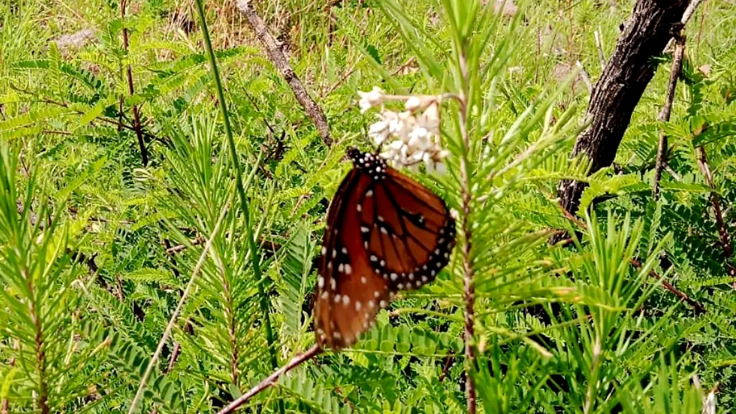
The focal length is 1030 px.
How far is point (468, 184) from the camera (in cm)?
22.2
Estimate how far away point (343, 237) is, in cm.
26.9
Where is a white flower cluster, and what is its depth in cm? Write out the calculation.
Position in the image: (407, 129)
Opposite edges: (358, 92), (444, 168)
Apparent span = √((444 - 358)² + (168 - 92)²) = 115 px
Actual span ≈ 2.5 cm
Distance = focal length · actual span / apparent span = 1030 · 2.5 / 115 = 22.4 cm
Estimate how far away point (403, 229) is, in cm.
26.5
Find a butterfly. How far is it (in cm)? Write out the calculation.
Position in the image: (376, 248)
Opposite edges: (329, 346), (408, 178)
Apparent span = √((408 - 329)² + (346 - 178)²) = 186 px
Actual span ≈ 4.7 cm
Distance = focal length · actual span / apparent span = 1030 · 4.7 / 186 = 26.0 cm
